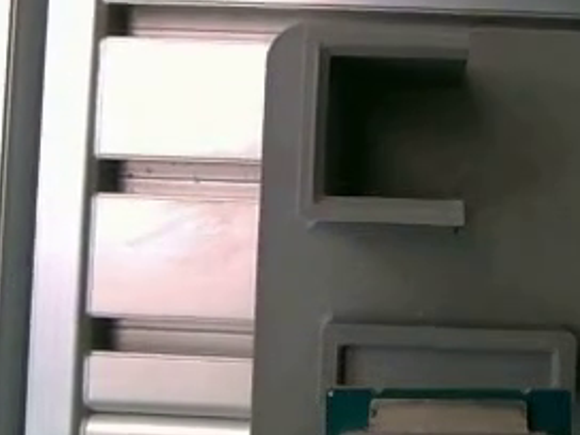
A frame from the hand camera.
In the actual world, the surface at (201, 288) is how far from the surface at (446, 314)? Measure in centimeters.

6.2 centimeters

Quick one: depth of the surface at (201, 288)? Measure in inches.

8.6 inches

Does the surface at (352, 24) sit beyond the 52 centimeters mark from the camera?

no

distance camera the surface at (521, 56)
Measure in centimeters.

20.0 centimeters

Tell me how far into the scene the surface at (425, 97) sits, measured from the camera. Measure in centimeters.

20.3 centimeters

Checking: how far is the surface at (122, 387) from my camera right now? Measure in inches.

8.7 inches

